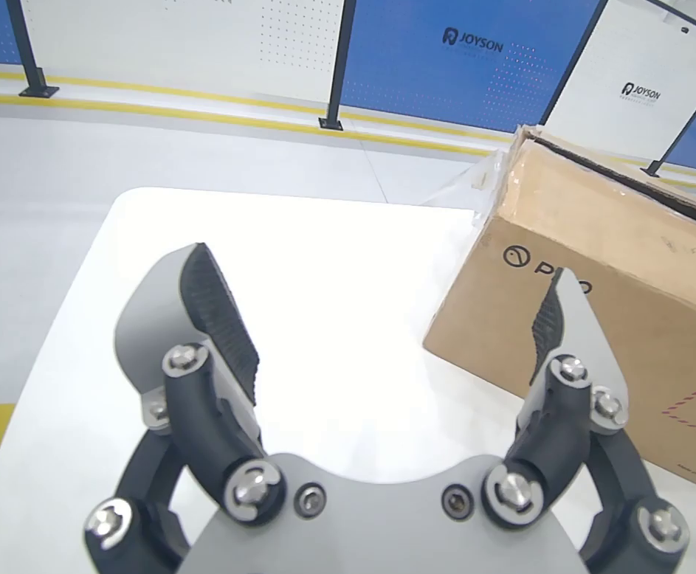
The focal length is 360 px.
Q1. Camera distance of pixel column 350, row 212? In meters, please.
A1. 0.48 metres

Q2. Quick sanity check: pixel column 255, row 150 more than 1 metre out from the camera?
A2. Yes

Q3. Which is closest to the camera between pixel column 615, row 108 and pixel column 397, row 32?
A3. Pixel column 397, row 32

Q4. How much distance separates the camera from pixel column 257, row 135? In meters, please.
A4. 1.82 metres

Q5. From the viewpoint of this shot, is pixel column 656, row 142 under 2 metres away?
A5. No

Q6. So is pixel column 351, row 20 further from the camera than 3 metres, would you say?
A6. No

